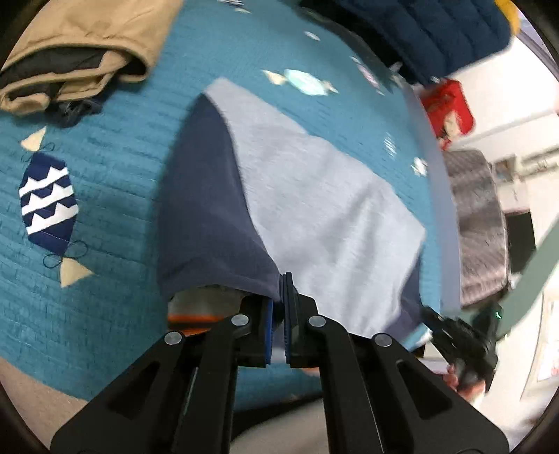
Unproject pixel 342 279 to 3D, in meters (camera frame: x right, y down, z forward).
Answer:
(0.064, 0.057, 0.208)

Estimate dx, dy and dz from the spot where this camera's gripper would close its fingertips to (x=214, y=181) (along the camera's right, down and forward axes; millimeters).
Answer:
(-47, -66, 17)

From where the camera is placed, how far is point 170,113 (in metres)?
0.18

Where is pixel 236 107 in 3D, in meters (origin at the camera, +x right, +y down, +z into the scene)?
(-0.043, -0.116, 0.188)

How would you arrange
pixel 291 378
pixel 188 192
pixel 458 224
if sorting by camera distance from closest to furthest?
pixel 188 192, pixel 291 378, pixel 458 224

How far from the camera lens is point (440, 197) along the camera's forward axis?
23.31 inches

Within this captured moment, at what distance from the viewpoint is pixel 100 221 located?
0.13 metres

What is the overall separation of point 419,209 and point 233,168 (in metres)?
0.55

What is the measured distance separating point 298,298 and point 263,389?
0.17 meters

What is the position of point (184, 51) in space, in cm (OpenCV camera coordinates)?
(-13.2, -23.8, 20.1)

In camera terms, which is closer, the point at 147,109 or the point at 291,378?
the point at 147,109

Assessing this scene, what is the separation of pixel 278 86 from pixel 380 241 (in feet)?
0.88

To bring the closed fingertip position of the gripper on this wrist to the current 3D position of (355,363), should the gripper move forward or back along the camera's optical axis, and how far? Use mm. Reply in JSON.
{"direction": "back", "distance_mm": 79}

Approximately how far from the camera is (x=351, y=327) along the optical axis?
0.21 metres

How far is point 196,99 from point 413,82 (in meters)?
0.88

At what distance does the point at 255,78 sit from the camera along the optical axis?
0.856 feet

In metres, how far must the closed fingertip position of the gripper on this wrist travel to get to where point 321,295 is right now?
0.08

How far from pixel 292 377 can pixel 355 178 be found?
0.806 ft

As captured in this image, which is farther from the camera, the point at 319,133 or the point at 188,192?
the point at 319,133

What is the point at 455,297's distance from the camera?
1.536 ft

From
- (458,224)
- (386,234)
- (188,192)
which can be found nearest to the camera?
(188,192)

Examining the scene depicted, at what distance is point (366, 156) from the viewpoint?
1.254 feet

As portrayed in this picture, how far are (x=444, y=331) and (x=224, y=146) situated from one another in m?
0.43

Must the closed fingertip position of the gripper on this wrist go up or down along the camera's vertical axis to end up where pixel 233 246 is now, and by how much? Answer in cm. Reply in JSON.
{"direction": "up", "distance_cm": 2.2}

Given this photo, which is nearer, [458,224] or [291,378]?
[291,378]

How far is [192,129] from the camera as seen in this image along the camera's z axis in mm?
168

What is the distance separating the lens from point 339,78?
0.41 m
